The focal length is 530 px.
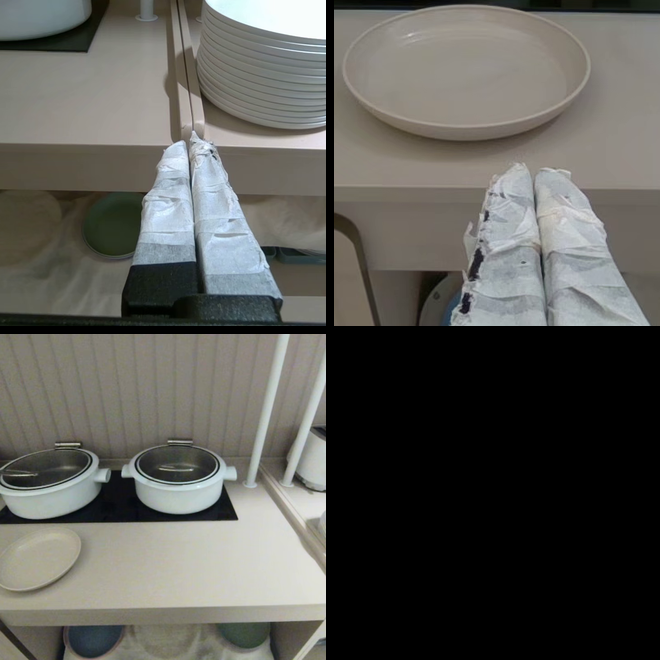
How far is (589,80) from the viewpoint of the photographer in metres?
0.456

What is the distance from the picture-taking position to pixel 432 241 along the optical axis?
0.386 m

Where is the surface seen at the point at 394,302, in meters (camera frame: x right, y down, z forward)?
(-0.105, 0.142, 0.532)

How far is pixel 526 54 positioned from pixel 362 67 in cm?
14.3

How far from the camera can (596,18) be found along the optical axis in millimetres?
546

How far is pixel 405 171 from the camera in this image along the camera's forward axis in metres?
0.364

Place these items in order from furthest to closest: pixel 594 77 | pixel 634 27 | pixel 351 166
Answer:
1. pixel 634 27
2. pixel 594 77
3. pixel 351 166

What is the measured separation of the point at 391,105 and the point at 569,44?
16.1 cm

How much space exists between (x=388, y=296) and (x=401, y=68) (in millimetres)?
210

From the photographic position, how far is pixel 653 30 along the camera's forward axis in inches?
20.86

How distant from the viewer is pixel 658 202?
360 millimetres

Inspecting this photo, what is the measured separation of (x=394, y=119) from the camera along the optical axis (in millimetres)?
376

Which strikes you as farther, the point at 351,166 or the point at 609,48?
the point at 609,48

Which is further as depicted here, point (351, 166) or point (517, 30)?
point (517, 30)

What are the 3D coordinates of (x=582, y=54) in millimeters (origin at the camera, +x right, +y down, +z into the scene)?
(69, -87, 448)

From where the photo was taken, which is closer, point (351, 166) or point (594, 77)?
point (351, 166)

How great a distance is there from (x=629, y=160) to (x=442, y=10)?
236 millimetres

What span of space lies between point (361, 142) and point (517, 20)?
0.662 ft

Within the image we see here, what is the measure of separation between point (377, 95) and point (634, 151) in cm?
20.3

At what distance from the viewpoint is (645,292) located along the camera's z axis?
780 millimetres

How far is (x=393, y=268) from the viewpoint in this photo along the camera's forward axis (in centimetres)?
41.1

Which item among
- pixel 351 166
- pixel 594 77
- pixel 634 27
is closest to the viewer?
pixel 351 166

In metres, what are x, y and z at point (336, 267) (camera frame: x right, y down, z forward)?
(-0.118, 0.077, 0.387)
